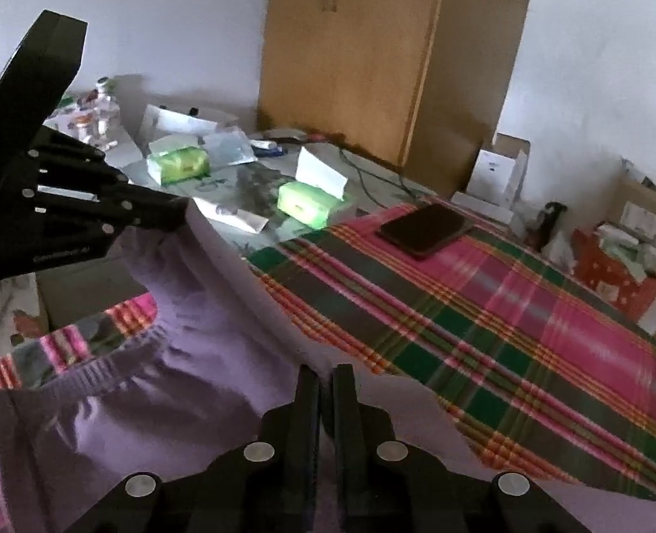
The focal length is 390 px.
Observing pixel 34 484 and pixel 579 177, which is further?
pixel 579 177

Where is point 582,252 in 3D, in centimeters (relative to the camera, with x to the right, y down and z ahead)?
(81.7, -4.8, 104.5)

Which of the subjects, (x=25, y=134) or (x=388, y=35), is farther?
(x=388, y=35)

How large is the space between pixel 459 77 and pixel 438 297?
91.3 cm

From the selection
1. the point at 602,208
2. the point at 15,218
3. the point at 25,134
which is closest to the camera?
the point at 25,134

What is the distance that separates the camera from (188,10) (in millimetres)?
1144

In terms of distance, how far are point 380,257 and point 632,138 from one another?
113.8 cm

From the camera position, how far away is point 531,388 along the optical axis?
327 millimetres

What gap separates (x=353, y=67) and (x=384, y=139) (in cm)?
25.5

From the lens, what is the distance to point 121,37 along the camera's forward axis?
3.438ft

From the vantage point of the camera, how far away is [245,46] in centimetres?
138.2

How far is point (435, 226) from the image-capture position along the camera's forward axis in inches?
20.91

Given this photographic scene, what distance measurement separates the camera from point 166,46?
3.866 feet

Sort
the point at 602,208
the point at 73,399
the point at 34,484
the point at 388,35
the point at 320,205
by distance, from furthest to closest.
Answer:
the point at 602,208, the point at 388,35, the point at 320,205, the point at 73,399, the point at 34,484

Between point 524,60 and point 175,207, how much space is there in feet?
4.727

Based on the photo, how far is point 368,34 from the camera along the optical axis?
3.258ft

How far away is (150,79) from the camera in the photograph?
47.72 inches

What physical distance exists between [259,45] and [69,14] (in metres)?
0.802

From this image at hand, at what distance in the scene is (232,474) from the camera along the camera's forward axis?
0.227ft

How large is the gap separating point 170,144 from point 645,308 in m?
1.430

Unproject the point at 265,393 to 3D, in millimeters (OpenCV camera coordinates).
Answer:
(-44, 89, 256)

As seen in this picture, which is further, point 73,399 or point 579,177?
point 579,177

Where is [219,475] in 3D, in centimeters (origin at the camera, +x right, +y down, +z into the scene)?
(-2.2, 4.3, 6.9)
